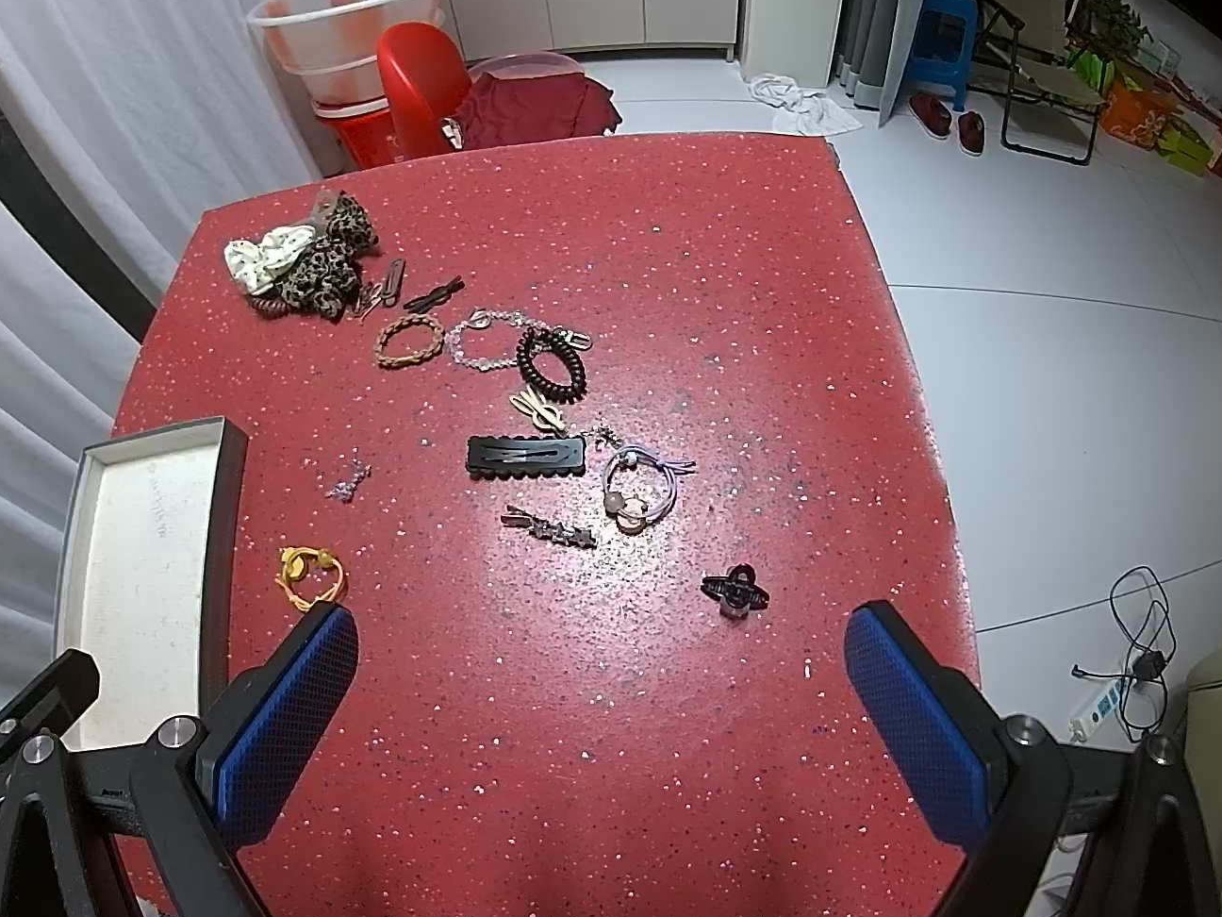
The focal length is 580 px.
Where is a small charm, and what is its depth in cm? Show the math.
Location: (554, 532)
Edge pixels: (503, 515), (596, 545)
Span in pixels = √((596 - 503)² + (545 - 515)²) = 98 px
Real span ≈ 6.3 cm
Depth = focal length · real span / span in pixels = 580 · 6.3 / 98 = 37.3 cm
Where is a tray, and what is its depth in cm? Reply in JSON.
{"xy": [145, 562], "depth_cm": 37.6}
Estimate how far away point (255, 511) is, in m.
0.394
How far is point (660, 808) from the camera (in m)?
0.290
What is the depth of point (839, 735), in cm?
29.8
